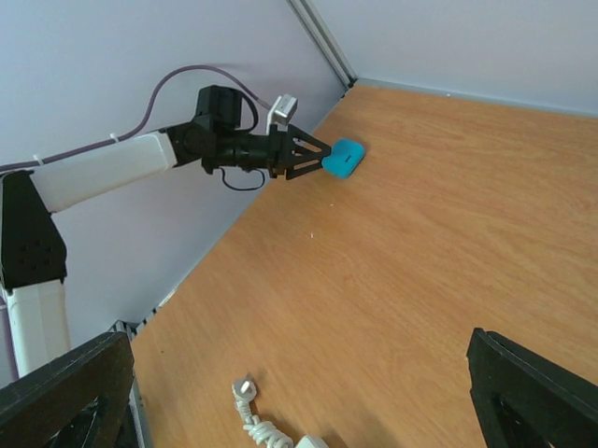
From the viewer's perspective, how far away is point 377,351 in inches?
16.59

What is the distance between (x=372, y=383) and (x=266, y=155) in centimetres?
35.5

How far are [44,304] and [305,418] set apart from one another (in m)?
0.328

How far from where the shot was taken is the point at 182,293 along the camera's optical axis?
713 mm

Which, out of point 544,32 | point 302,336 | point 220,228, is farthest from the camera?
point 220,228

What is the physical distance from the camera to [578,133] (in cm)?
42.3

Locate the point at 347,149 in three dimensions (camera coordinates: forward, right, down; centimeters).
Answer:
(62.9, 8.7, -12.2)

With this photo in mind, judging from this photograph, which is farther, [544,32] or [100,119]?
[100,119]

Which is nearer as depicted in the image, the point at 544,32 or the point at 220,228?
the point at 544,32

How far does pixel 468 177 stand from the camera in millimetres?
477

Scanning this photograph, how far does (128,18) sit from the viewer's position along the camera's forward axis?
580 millimetres

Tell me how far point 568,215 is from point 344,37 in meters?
0.505

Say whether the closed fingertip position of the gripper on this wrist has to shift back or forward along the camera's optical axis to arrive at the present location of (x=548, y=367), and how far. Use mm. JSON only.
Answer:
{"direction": "back", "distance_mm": 26}

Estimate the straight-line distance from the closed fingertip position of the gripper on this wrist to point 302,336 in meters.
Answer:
0.417

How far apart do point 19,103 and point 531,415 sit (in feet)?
2.333

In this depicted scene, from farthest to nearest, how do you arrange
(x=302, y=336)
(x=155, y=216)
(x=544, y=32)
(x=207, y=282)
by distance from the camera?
1. (x=155, y=216)
2. (x=207, y=282)
3. (x=302, y=336)
4. (x=544, y=32)

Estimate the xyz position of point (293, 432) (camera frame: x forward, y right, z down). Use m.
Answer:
(0.426, -0.003, 0.247)

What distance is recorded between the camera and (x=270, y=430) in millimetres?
414

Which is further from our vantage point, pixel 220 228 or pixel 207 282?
pixel 220 228

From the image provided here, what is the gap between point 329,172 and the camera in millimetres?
631

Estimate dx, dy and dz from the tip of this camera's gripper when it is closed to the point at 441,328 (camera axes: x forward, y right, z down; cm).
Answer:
(29.8, 15.5, 8.1)

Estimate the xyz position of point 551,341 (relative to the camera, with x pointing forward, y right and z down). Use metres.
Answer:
(0.330, 0.232, 0.109)

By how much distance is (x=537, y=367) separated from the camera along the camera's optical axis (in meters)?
0.070

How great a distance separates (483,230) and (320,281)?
22.2 cm

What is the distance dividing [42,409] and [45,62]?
0.654 meters

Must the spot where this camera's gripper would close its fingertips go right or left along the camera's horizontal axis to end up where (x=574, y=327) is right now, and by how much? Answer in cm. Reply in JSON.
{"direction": "right", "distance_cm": 24.9}

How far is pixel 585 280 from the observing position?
13.39 inches
